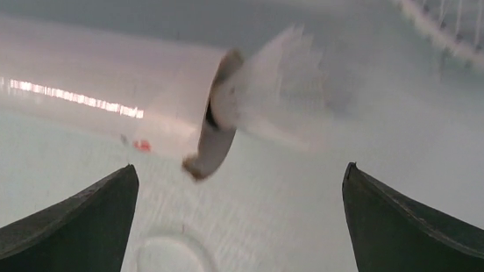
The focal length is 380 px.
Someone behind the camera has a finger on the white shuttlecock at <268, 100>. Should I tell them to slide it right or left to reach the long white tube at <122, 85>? left
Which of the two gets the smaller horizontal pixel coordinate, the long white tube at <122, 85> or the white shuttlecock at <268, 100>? the long white tube
